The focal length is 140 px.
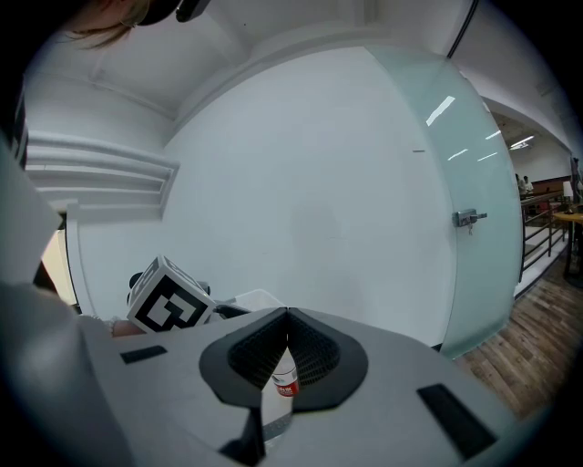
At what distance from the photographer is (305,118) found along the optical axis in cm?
67.8

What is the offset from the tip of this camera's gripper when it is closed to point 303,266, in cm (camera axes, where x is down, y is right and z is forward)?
(11.3, 8.8, 68.5)

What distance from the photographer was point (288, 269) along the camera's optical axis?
0.82 meters

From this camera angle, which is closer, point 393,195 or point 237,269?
point 393,195

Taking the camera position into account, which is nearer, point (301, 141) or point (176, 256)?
point (301, 141)

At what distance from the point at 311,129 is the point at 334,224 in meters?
0.58

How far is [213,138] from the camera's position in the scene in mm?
882

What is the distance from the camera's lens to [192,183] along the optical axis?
99.1 centimetres

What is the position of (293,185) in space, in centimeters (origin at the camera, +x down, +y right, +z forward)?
(-29.9, 2.2, 75.5)

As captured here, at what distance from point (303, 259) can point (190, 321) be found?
0.71m

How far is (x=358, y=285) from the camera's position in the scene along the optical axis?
2.325 feet

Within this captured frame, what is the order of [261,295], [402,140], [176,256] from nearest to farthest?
[261,295] → [402,140] → [176,256]

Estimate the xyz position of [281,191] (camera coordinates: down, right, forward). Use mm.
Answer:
(-270, -52, 781)

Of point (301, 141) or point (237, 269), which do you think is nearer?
point (301, 141)

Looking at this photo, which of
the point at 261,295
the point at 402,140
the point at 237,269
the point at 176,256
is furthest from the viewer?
the point at 176,256

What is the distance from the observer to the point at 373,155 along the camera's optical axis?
0.61 metres

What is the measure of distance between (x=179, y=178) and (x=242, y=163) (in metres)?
0.76

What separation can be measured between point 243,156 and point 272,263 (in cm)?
73.5

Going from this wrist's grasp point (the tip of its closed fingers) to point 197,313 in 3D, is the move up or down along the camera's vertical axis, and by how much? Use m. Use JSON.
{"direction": "down", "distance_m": 0.019}

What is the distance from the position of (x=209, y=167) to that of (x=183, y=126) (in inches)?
30.86

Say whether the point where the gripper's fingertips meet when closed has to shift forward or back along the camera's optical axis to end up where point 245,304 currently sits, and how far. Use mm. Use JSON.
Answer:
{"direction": "forward", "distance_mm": 274}

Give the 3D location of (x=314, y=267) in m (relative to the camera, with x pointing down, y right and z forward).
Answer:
(0.168, 0.142, 0.772)

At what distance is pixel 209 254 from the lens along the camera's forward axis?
3.307ft

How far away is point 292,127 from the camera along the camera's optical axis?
2.324 feet

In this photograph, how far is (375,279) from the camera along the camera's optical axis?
0.68 meters

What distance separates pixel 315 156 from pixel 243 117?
648mm

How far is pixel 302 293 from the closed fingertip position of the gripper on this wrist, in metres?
0.76
